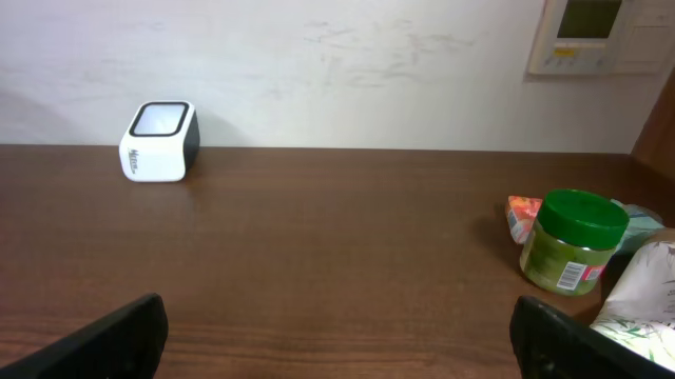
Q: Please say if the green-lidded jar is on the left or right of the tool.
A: right
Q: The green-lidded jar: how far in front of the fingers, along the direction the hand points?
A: around 0.176 m
